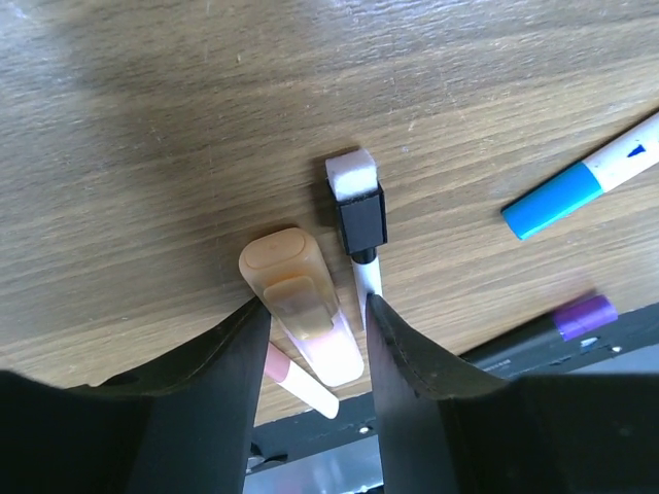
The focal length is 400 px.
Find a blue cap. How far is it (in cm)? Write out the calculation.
Location: (575, 185)
Endpoints: (541, 184), (561, 217)
Size in pixels = √((561 − 541)² + (217 − 184)²) = 39 px
True size ≈ 1.3 cm
Depth = focal length × true size ÷ size in pixels = 400 × 1.3 ÷ 39 = 13.3 cm
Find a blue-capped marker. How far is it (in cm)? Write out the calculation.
Location: (632, 153)
Endpoints: (578, 162), (599, 195)
Size in pixels = √((599 − 578)² + (195 − 162)²) = 39 px
True size ≈ 1.3 cm
Depth = focal length × true size ÷ size in pixels = 400 × 1.3 ÷ 39 = 13.3 cm
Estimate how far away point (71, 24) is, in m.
0.07
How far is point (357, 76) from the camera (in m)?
0.09
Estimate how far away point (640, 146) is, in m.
0.12
